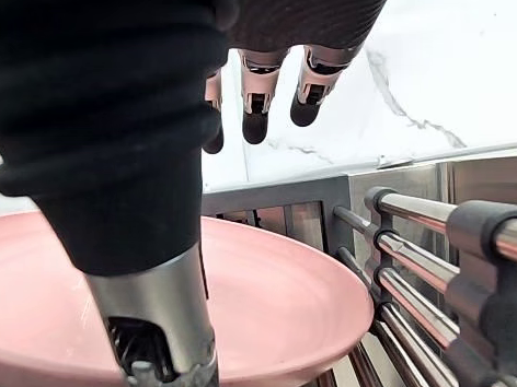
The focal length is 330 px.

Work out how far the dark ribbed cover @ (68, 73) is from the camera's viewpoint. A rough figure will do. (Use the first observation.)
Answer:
4 centimeters
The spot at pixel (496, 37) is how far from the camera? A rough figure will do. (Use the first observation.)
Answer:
42 centimeters
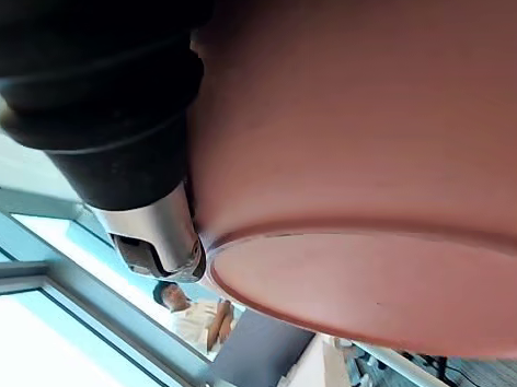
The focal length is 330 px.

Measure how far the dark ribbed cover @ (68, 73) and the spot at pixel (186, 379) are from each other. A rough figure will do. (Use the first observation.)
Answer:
6 centimeters
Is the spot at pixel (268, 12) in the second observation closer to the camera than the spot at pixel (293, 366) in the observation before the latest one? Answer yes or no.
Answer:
Yes
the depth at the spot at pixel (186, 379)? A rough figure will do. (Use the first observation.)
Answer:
7 centimeters
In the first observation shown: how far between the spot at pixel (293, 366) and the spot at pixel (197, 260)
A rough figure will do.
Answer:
5 centimeters
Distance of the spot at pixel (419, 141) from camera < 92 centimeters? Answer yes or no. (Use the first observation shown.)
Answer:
Yes
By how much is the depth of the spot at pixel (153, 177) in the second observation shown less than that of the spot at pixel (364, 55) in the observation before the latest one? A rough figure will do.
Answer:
36 centimeters
